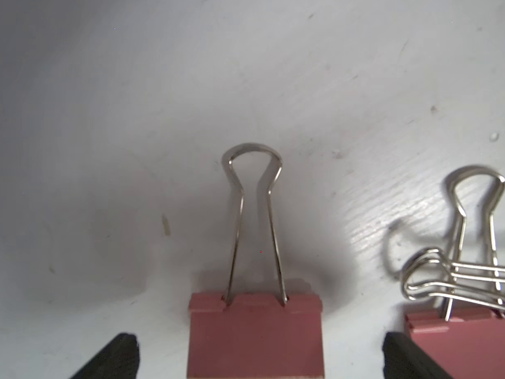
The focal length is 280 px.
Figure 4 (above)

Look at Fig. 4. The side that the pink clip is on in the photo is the right.
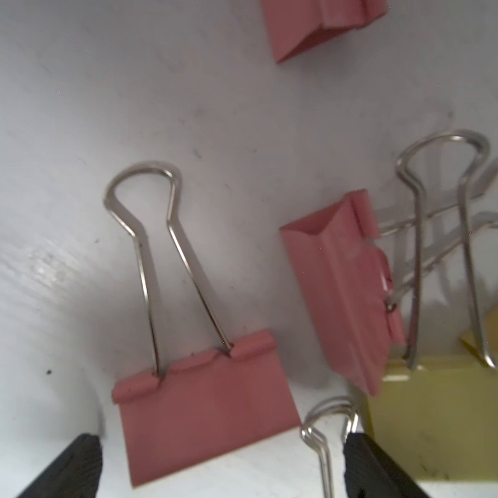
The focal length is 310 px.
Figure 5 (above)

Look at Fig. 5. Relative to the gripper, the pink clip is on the right.
